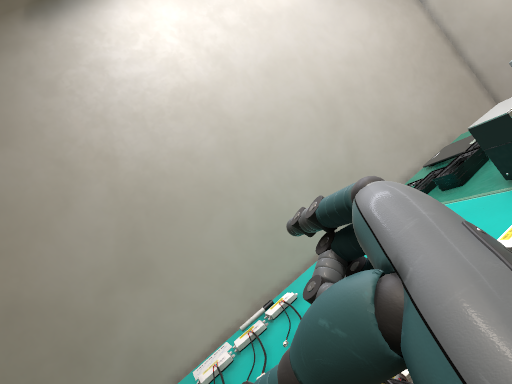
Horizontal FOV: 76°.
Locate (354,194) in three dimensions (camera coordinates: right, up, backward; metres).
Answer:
(0.042, -0.001, -0.140)

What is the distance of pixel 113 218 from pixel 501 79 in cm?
175.5

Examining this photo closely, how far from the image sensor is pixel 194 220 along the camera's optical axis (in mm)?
1104

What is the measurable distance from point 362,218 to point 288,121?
119.3 centimetres

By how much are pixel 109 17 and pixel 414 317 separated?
1.394 m

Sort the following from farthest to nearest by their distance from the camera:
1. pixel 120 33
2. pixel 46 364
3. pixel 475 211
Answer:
pixel 120 33
pixel 46 364
pixel 475 211

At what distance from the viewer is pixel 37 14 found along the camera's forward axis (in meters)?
1.111

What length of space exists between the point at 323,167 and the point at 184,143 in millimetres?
532

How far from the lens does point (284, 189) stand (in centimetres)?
121.1

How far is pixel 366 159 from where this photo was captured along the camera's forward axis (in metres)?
1.329

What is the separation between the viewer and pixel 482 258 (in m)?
0.082

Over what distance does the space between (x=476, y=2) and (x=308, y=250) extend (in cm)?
130.1

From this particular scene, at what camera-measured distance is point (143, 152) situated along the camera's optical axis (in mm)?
1107

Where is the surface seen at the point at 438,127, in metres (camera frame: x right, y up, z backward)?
(0.813, 0.287, -1.461)

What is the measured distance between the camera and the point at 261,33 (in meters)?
1.324

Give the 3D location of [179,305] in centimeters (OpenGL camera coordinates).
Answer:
(-24.2, -35.9, -103.8)

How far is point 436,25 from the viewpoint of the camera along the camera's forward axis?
5.216ft

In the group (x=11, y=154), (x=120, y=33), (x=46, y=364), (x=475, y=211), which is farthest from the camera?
(x=120, y=33)

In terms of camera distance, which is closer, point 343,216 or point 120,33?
point 343,216

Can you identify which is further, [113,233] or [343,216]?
[113,233]

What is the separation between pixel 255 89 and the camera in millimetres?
1265

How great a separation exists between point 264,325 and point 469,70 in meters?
1.551

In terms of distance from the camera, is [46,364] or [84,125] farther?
[84,125]
